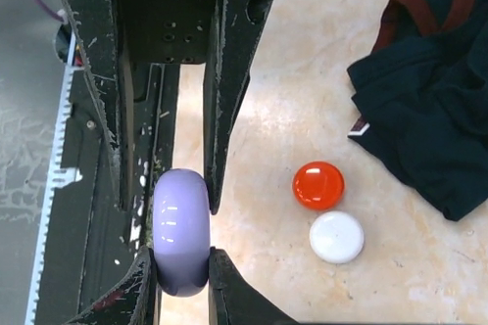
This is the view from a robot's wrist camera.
- Hey, are your fingertips off to the left of the white disc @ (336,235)?
- yes
- can you tell me if the lid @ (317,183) is down or up from the white disc in the picture?
- up
- Should the gripper translate right or left in the image frame to increase separation from the lid?
- left
- Can you tell me whether moving the gripper 0.05 m forward would bring its fingertips beyond the white disc?
- no
